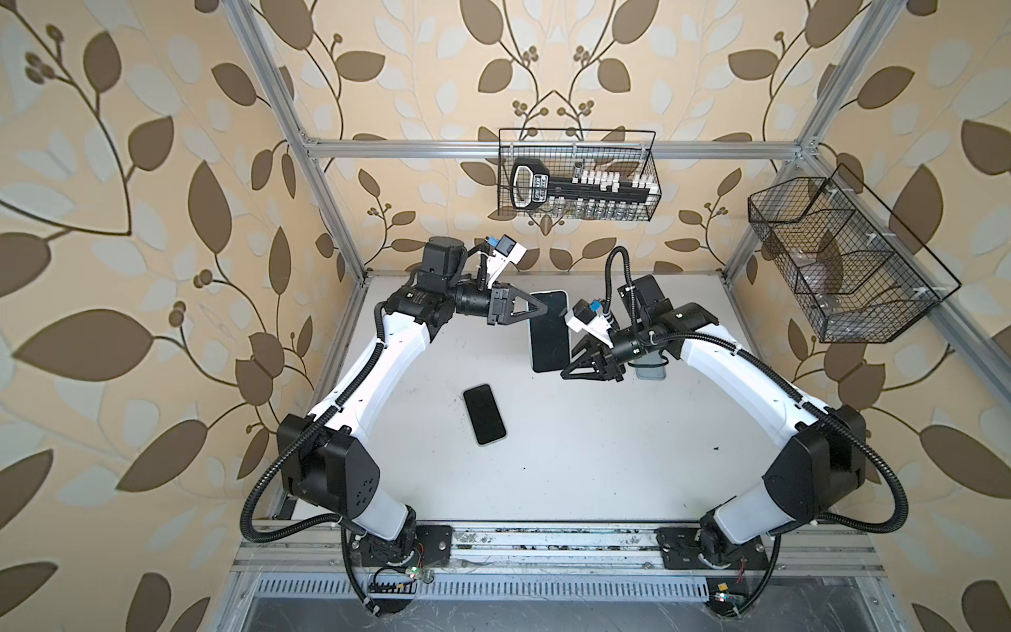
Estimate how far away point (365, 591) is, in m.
0.71
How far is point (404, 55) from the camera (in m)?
0.80
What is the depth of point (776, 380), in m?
0.49
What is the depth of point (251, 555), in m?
0.75
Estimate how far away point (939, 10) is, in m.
0.65
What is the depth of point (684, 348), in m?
0.57
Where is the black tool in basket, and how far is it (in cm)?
(532, 185), 84.7 cm
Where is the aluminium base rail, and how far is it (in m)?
(610, 549), 0.759 m
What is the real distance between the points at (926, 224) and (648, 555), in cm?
76.0
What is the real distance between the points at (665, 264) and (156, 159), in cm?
120.6
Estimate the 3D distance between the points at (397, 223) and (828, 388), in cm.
116.2
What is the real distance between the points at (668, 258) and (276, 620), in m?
1.26
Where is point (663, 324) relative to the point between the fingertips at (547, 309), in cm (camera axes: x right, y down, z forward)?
16.8, 2.2, -8.7
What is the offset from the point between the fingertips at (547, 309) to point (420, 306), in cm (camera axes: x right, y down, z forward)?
-19.0, -0.4, -10.8
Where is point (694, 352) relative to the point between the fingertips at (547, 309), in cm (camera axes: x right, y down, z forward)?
20.3, 6.1, -11.4
